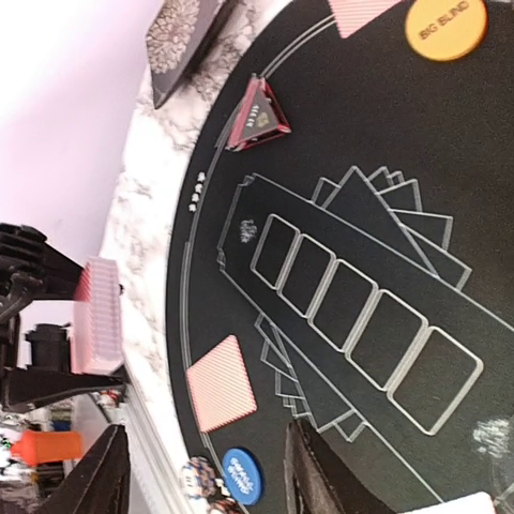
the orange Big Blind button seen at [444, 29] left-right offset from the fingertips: right 12.5 cm
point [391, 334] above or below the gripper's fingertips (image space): above
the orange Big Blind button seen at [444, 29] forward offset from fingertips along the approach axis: 11.5 cm
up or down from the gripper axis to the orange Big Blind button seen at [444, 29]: up
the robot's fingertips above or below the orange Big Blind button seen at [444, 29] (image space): below
